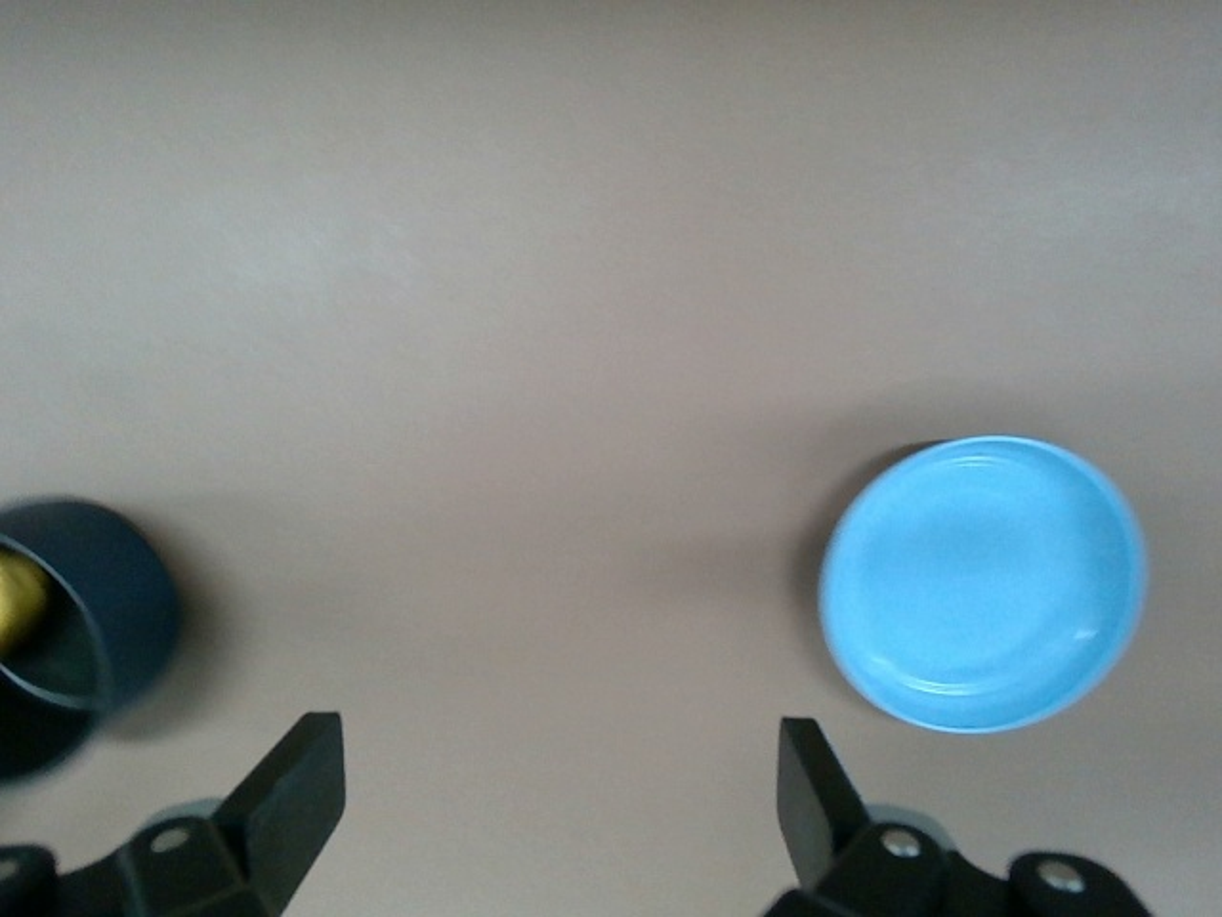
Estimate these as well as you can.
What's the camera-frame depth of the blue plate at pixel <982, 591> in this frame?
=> around 48.7 centimeters
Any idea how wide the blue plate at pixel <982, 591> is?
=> around 20.1 centimeters
